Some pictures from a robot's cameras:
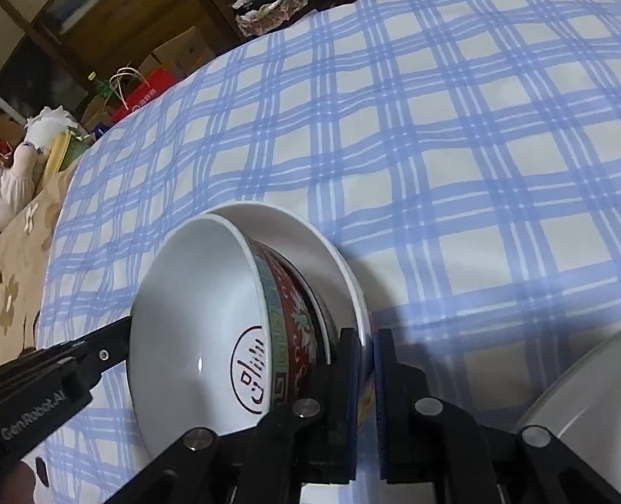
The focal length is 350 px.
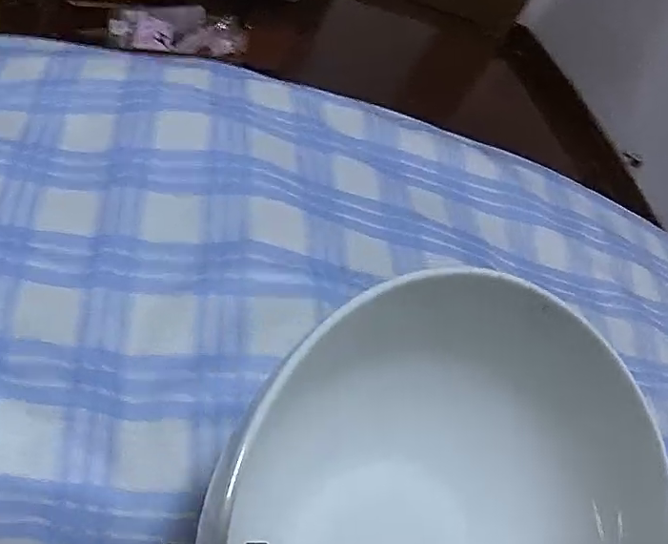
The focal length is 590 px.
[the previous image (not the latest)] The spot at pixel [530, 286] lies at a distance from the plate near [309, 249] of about 9.9 cm.
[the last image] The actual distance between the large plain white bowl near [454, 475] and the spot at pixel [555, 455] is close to 3.2 cm.
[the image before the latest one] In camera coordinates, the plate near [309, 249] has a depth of 14.9 cm.
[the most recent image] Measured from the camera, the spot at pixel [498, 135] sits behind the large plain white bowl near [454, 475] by 137.8 cm.
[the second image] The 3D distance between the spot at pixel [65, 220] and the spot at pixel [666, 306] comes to 42.5 cm.
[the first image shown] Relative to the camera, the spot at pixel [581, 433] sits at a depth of 8.9 cm.
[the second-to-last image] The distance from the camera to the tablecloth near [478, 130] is 17.8 cm.
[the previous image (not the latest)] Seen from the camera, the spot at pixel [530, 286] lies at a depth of 13.0 cm.
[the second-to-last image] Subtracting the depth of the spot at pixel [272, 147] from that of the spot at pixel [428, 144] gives -5.7 cm.
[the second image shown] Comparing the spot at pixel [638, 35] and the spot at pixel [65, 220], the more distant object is the spot at pixel [638, 35].
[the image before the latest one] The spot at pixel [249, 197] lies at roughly 22.6 cm from the camera.
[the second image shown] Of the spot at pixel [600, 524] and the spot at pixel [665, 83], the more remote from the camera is the spot at pixel [665, 83].
